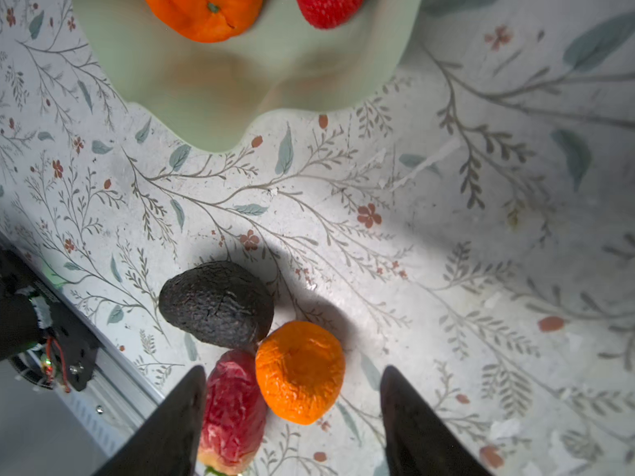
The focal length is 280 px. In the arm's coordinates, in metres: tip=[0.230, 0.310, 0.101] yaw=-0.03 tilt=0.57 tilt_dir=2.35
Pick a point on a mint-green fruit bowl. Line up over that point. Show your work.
Mint-green fruit bowl: pixel (206, 86)
Where the gripper would land: (352, 295)
Offset right in the picture ≈ -0.084 m
Offset up in the picture ≈ 0.123 m
Picture right, in the arm's axes = (cos(yaw), sin(yaw)) = (cos(-0.03), sin(-0.03)) = (1.000, -0.030)
Picture up, in the arm's axes = (-sin(yaw), cos(yaw)) = (0.030, 1.000)
Move = offset right × picture right + offset up × picture up = -0.084 × (1.000, -0.030) + 0.123 × (0.030, 1.000) = (-0.080, 0.126) m
Goal = tip + move = (0.230, 0.310) + (-0.080, 0.126) = (0.150, 0.436) m
Distance to move = √((-0.080)² + 0.126²) = 0.149 m
Lined up to begin with (within 0.02 m)? 0.149 ≥ 0.02, so no
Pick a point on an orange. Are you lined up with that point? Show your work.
Orange: pixel (301, 364)
Where the gripper would land: (352, 295)
Offset right in the picture ≈ -0.017 m
Offset up in the picture ≈ -0.026 m
Picture right, in the arm's axes = (cos(yaw), sin(yaw)) = (cos(-0.03), sin(-0.03)) = (1.000, -0.030)
Picture up, in the arm's axes = (-sin(yaw), cos(yaw)) = (0.030, 1.000)
Move = offset right × picture right + offset up × picture up = -0.017 × (1.000, -0.030) + (-0.026) × (0.030, 1.000) = (-0.018, -0.025) m
Goal = tip + move = (0.230, 0.310) + (-0.018, -0.025) = (0.212, 0.285) m
Distance to move = √((-0.018)² + (-0.025)²) = 0.031 m
Lined up (within 0.02 m)? 0.031 ≥ 0.02, so no
